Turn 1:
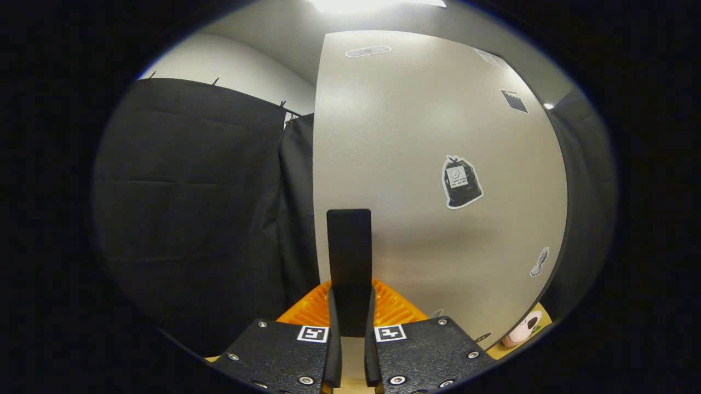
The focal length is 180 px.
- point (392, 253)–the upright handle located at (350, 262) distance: 58 millimetres
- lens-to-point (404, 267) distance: 158 millimetres
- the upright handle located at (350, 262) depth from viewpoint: 122 millimetres
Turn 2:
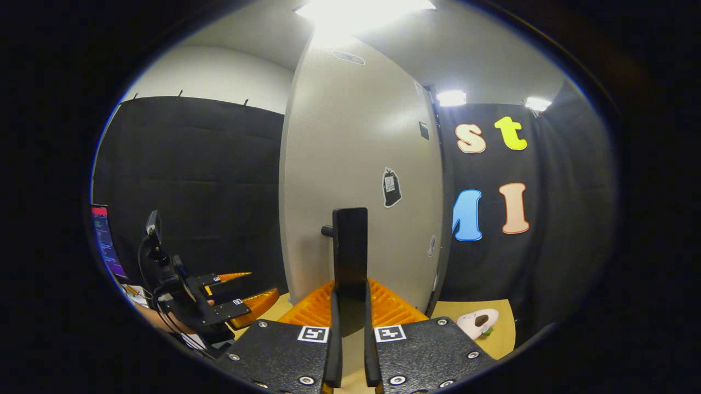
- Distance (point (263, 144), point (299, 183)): 1128 millimetres
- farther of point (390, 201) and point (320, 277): point (390, 201)
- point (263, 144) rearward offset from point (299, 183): 889 millimetres
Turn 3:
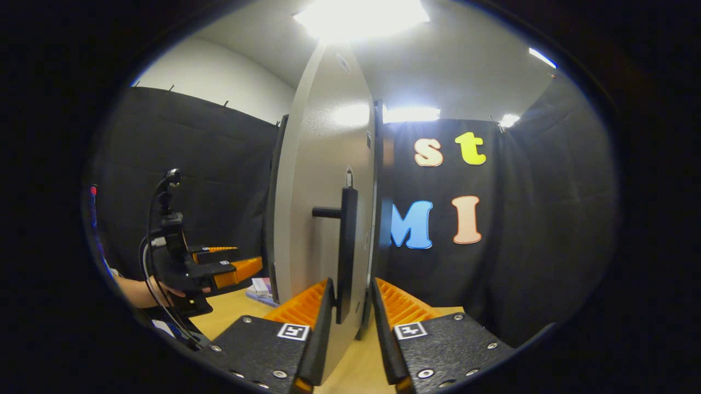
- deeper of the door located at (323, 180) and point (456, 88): point (456, 88)
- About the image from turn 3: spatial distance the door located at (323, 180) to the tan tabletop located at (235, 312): 838 millimetres
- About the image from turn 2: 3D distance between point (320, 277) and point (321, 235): 42 millimetres
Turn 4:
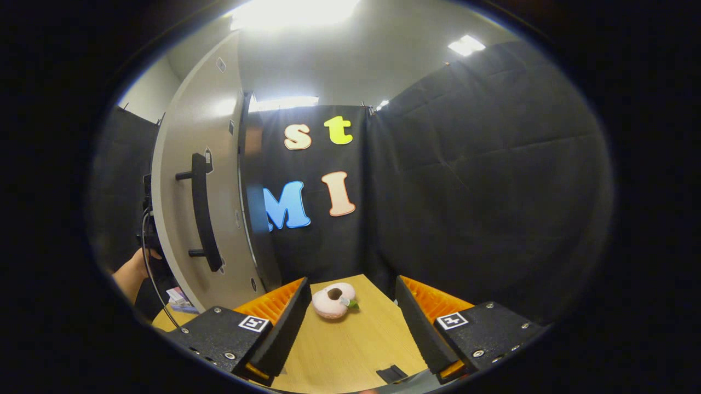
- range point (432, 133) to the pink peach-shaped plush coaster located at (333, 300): 952 millimetres
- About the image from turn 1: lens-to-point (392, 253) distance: 162 millimetres
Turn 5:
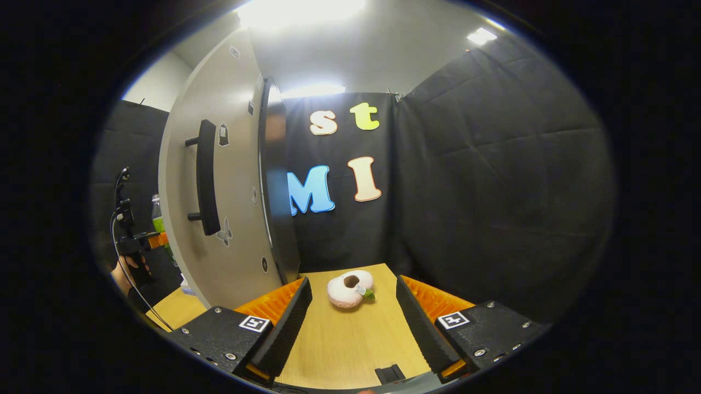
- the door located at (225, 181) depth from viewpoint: 231 millimetres
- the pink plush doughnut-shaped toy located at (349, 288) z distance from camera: 557 millimetres
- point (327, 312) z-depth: 511 millimetres
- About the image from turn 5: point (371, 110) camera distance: 1102 millimetres
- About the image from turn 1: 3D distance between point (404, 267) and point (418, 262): 15 millimetres
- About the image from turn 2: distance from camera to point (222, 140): 779 millimetres
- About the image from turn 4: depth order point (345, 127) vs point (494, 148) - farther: point (345, 127)
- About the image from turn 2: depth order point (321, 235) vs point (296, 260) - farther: point (321, 235)
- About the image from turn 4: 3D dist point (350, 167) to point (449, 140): 638 millimetres
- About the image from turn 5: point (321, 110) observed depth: 1064 millimetres
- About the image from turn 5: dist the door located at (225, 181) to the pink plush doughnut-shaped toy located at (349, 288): 551 millimetres
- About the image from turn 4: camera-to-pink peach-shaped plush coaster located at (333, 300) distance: 554 millimetres
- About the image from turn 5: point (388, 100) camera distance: 1131 millimetres
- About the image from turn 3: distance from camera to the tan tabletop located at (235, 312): 497 millimetres
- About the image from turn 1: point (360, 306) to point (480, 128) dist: 227 millimetres
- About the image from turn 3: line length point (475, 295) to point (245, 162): 1907 millimetres
